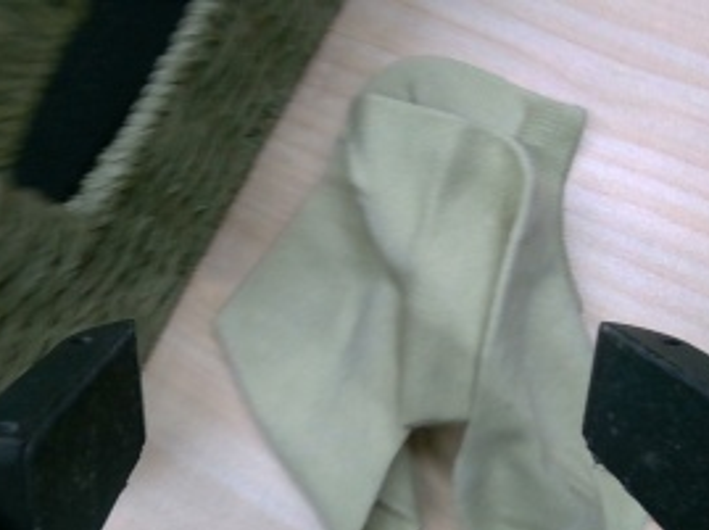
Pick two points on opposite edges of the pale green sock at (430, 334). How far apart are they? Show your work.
True span ≈ 11.2 cm
Endpoints: (230, 365), (582, 311)
Apparent span = √((582 − 230)² + (365 − 311)²) = 356 px
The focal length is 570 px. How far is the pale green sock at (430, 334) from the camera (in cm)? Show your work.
Distance = focal length × true span ÷ apparent span = 570 × 11.2 ÷ 356 = 17.9 cm
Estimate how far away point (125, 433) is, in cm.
9.1
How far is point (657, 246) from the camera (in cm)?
17.3
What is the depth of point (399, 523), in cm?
17.8
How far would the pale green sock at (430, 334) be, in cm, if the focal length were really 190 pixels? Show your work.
Distance = focal length × true span ÷ apparent span = 190 × 11.2 ÷ 356 = 6.0 cm
